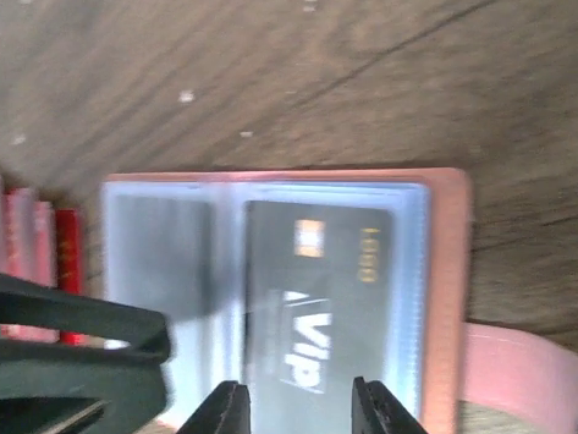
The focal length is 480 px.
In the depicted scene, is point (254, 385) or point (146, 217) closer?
point (254, 385)

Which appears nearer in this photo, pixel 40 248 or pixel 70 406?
pixel 70 406

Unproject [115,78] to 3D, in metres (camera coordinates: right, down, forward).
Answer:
(-0.078, -0.062, 0.218)

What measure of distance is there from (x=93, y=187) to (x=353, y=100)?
14.4 centimetres

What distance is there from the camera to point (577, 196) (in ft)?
0.37

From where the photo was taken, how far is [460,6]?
12.7cm

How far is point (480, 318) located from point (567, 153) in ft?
0.15

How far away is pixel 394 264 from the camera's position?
13.0cm

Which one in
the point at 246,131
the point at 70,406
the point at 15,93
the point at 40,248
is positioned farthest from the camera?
the point at 15,93

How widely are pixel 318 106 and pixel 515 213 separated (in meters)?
0.07

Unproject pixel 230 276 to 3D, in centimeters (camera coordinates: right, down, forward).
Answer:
(-2.0, 2.1, 16.7)

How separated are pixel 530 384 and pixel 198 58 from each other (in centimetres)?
15.6

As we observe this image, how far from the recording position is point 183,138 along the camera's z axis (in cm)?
19.2

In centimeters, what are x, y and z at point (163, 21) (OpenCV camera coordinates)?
(-5.1, -8.0, 19.7)

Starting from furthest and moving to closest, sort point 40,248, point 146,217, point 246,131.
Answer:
point 40,248 → point 146,217 → point 246,131

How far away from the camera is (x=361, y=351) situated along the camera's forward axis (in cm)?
13.6

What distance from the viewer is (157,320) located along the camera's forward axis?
0.15 metres

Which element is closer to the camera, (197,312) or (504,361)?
(504,361)

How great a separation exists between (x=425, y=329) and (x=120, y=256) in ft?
0.45

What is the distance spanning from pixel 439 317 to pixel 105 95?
0.18 metres

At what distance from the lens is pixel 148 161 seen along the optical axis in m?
0.21

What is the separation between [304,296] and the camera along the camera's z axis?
147mm

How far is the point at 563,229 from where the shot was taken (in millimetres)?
114
